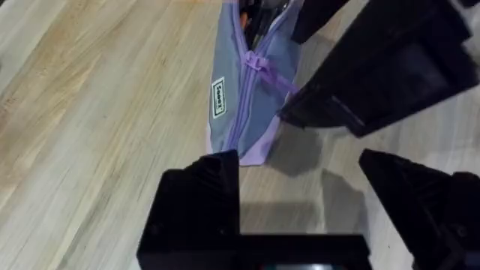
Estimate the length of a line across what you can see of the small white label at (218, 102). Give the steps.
Real size ≈ 3.7 cm
Opposite edges: (218, 80), (219, 116)
Apparent size = √((219 - 218)² + (116 - 80)²) = 36 px
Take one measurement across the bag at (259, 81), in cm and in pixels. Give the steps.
Real size ≈ 8.6 cm
Opposite edges: (211, 76), (293, 85)
Apparent size = √((293 - 211)² + (85 - 76)²) = 82 px
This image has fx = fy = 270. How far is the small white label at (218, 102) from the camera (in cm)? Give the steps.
Depth = focal length × real size / apparent size = 270 × 3.7 / 36 = 27.8 cm
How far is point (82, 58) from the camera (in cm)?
36.2
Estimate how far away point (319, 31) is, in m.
0.36
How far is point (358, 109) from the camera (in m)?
0.15
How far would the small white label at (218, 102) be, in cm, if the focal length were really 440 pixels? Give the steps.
Depth = focal length × real size / apparent size = 440 × 3.7 / 36 = 45.2 cm
